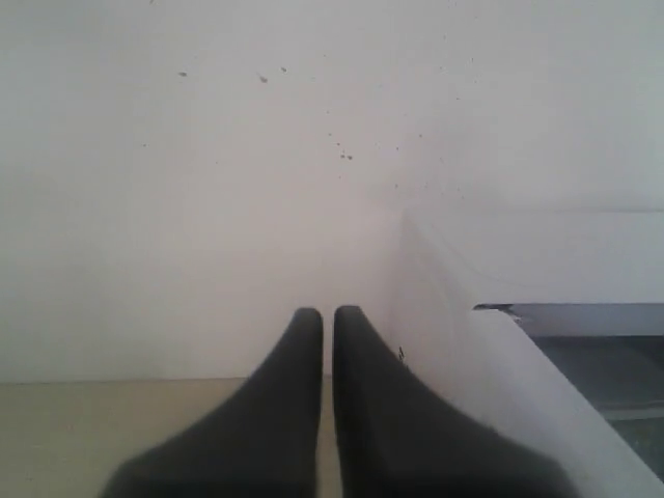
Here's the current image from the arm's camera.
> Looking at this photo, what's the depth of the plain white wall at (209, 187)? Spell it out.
Sixty-two centimetres
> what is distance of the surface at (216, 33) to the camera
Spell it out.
Fifty-six centimetres
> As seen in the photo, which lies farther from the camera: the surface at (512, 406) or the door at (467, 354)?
The door at (467, 354)
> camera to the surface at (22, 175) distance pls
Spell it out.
Sixty centimetres
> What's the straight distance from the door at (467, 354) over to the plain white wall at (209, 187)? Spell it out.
Thirty-seven centimetres
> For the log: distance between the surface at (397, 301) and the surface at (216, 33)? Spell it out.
Thirty-seven centimetres
